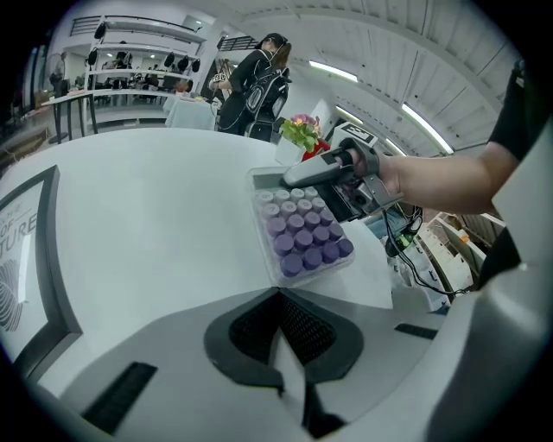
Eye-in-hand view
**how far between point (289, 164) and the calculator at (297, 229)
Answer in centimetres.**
30

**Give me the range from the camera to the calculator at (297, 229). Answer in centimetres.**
11

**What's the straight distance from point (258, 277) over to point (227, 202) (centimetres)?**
10

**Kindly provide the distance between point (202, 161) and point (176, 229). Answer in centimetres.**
15

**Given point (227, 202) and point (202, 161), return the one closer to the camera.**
point (227, 202)

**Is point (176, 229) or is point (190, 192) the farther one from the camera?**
point (190, 192)

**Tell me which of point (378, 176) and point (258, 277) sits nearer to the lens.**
point (258, 277)

